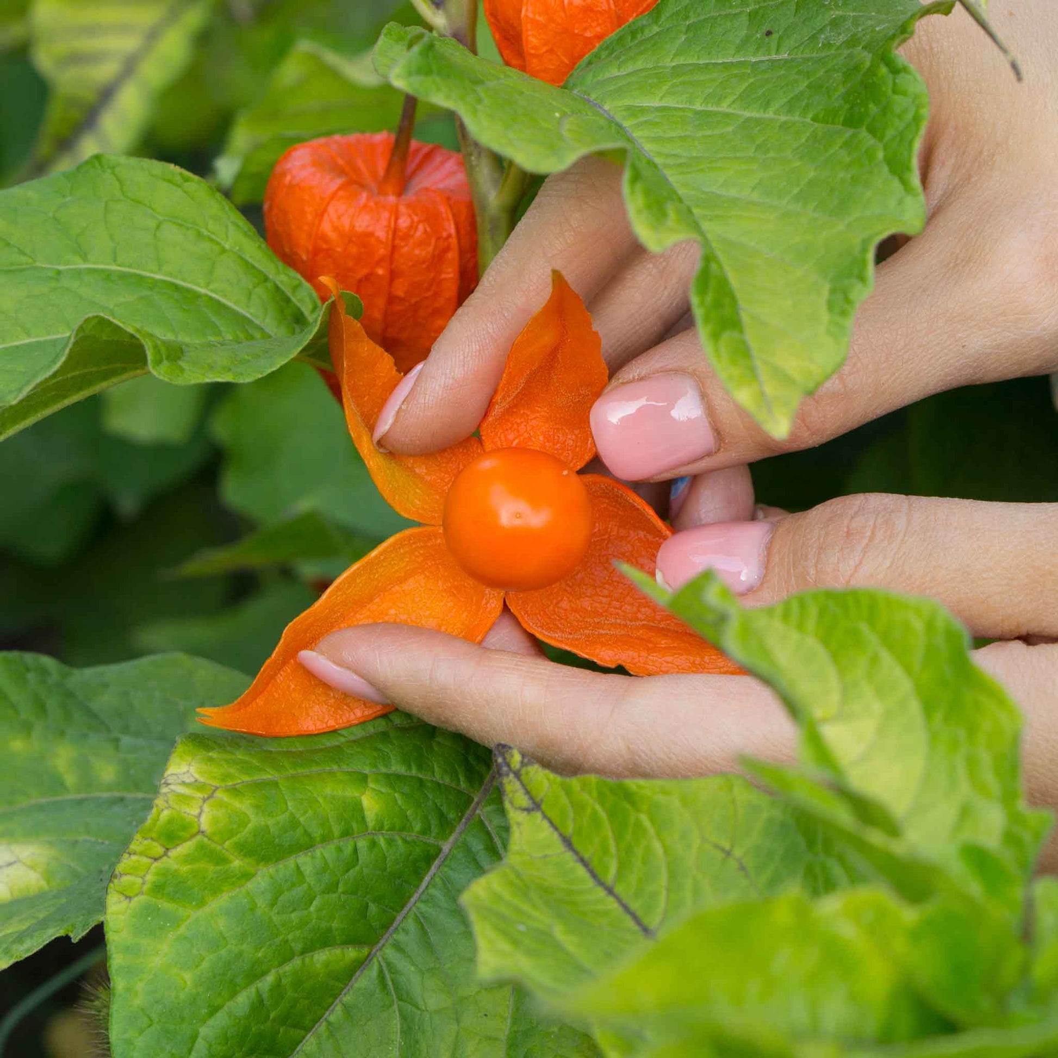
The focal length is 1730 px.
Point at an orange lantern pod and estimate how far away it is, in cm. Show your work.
Pixel: (489, 531)
Edge pixels: (231, 730), (603, 383)
Apparent span = sqrt((603 - 231)^2 + (730 - 383)^2) = 509 px
Real span ≈ 5.8 cm
Distance = focal length * real span / apparent span = 1730 * 5.8 / 509 = 19.7 cm
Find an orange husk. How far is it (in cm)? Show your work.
Pixel: (347, 604)
Edge pixels: (226, 729), (455, 562)
Apparent span = sqrt((455 - 226)^2 + (729 - 562)^2) = 283 px
Real span ≈ 3.3 cm
Distance = focal length * real span / apparent span = 1730 * 3.3 / 283 = 20.2 cm
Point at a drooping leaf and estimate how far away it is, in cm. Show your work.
Pixel: (628, 867)
Edge pixels: (464, 902), (816, 826)
Apparent span = sqrt((816 - 464)^2 + (902 - 826)^2) = 360 px
Real span ≈ 3.3 cm
Distance = focal length * real span / apparent span = 1730 * 3.3 / 360 = 15.9 cm
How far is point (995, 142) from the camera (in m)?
0.19
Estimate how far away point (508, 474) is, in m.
0.19
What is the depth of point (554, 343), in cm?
19.0
